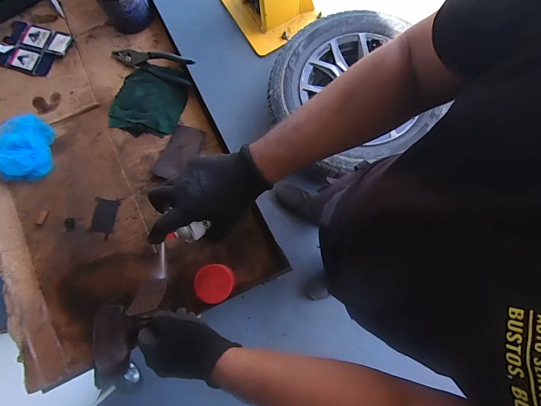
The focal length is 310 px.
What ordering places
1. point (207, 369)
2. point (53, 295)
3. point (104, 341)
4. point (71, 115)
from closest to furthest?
point (207, 369) → point (104, 341) → point (53, 295) → point (71, 115)

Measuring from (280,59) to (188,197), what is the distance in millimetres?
1088

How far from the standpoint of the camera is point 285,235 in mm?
1335

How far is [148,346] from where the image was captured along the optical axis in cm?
40.9

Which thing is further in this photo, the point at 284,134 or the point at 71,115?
the point at 71,115

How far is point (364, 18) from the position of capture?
1.30 meters

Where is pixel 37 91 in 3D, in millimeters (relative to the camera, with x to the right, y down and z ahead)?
(-503, -242, 680)

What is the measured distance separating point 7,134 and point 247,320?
103.3 centimetres

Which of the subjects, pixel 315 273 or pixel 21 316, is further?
pixel 315 273

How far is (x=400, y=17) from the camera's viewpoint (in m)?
1.26

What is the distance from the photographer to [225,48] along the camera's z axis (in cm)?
160.1

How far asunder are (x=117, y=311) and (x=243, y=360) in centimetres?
29.1

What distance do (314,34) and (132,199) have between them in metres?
1.09

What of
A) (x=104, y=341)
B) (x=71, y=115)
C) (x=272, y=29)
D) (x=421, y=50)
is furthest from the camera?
(x=272, y=29)

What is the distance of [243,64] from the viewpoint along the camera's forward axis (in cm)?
161.6

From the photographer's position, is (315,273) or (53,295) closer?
(53,295)

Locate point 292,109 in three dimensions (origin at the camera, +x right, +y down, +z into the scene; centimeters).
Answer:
(8.5, -37.1, 124.5)

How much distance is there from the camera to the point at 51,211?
61.9 cm

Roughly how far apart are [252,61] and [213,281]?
1388mm

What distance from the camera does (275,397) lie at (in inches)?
13.68

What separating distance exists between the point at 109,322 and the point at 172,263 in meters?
0.14

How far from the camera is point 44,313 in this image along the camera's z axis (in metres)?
0.57

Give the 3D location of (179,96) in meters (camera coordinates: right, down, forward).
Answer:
(-0.186, -0.217, 0.644)
